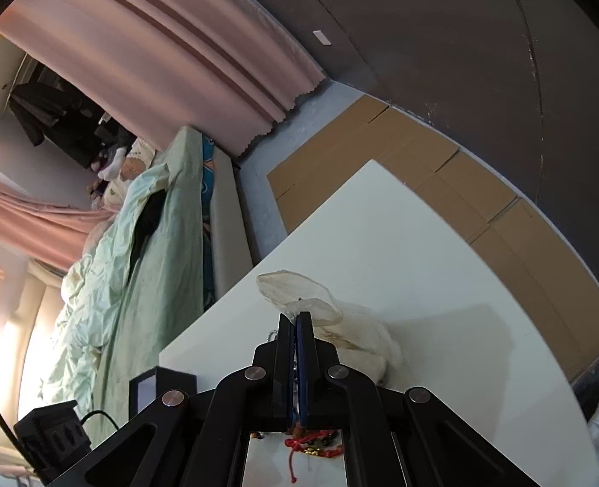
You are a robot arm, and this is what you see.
Which lies at the greater depth: the spot at x=486, y=397 or the spot at x=347, y=250?
Answer:
the spot at x=347, y=250
Estimate how far from the lens the spot at x=461, y=338 is. Answer in centimeters.
Answer:
13.9 centimetres
Find the distance between the spot at x=71, y=202 and the camera. Answer in centimeters.
Answer:
155.5 centimetres
